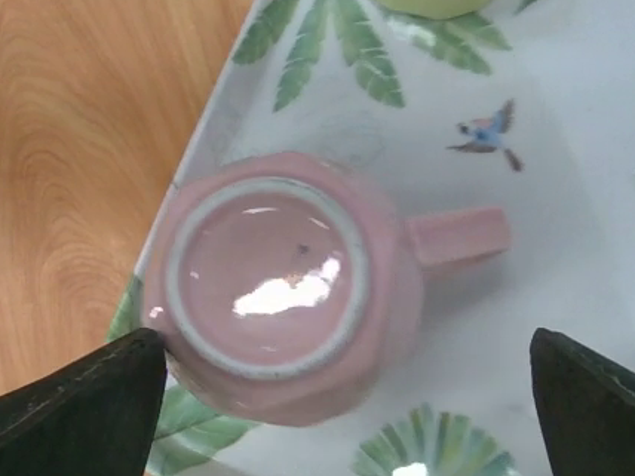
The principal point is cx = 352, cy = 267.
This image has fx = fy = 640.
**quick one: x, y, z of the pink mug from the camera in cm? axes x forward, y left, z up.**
14.7, 1.4, 0.1

